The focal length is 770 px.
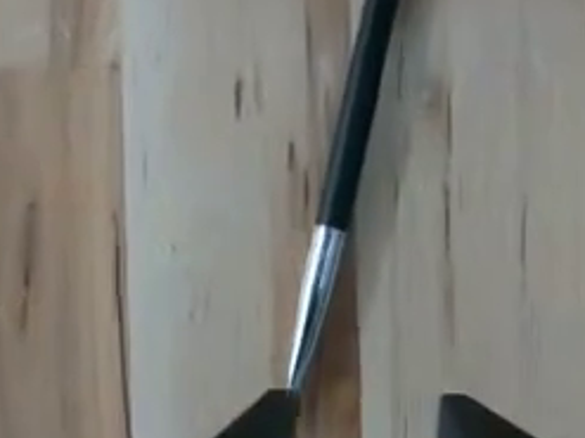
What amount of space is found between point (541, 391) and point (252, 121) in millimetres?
74

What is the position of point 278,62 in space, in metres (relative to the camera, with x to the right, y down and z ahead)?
(-0.003, -0.029, 0.149)

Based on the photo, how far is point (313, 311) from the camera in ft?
0.47

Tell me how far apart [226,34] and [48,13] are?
0.04 metres

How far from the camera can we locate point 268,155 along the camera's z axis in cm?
14.8

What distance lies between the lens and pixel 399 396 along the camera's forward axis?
0.14 meters

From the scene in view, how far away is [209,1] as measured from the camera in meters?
0.15

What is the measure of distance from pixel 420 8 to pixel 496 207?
40 millimetres

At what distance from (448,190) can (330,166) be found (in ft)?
0.07

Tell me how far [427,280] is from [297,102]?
0.136 ft

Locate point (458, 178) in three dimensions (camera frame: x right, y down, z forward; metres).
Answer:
(0.031, -0.007, 0.145)

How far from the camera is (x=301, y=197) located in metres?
0.15

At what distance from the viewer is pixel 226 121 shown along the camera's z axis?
0.15 meters

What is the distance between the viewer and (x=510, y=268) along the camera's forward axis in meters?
0.14

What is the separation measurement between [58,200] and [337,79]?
58 mm

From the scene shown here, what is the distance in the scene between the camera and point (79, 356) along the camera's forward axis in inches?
5.77

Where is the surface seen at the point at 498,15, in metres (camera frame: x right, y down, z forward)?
(0.039, -0.038, 0.147)

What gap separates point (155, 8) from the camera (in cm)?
15.2
